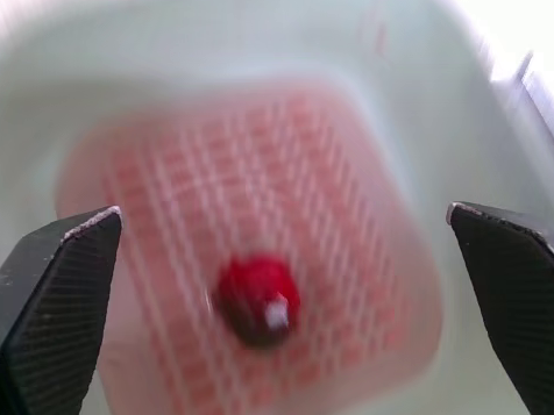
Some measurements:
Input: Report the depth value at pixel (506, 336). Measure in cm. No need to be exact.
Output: About 8 cm.
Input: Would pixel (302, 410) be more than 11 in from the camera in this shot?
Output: no
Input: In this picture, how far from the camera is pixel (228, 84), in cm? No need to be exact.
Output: 19 cm, roughly.
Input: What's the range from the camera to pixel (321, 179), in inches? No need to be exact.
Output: Somewhere near 7 in.
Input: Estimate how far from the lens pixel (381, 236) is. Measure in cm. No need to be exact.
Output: 18 cm from the camera.
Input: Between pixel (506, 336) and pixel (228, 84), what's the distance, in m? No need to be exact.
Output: Straight line: 0.14 m.
